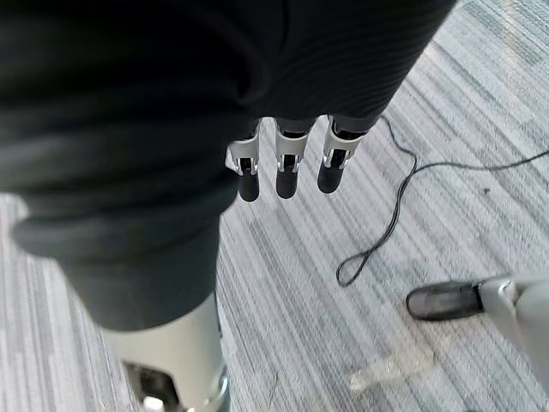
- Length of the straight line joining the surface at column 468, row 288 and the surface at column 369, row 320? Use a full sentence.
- As the crow flies, the surface at column 468, row 288 to the surface at column 369, row 320 is 18.9 cm.
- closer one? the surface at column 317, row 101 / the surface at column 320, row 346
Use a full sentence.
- The surface at column 317, row 101 and the surface at column 320, row 346 differ in depth, and the closer of them is the surface at column 317, row 101.
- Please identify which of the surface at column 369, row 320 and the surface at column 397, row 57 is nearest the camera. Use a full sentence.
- Out of the surface at column 369, row 320 and the surface at column 397, row 57, closest to the camera is the surface at column 397, row 57.
